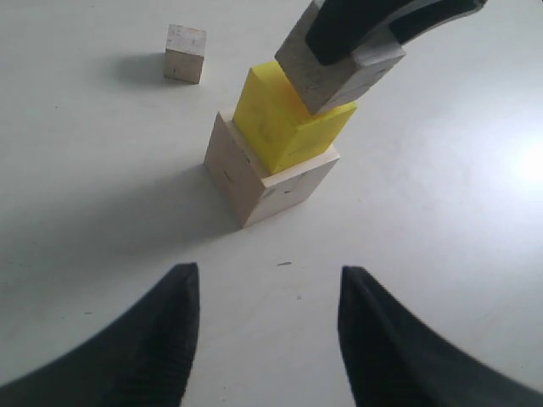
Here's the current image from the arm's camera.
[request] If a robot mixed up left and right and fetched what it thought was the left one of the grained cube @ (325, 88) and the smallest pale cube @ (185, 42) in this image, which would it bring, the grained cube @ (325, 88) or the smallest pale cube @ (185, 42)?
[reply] The grained cube
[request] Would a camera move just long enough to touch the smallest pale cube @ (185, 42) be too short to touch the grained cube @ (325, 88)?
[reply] No
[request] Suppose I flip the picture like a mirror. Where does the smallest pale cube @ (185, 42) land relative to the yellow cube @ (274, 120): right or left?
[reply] Right
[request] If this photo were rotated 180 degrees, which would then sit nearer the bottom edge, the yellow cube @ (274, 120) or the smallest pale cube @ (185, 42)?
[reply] The smallest pale cube
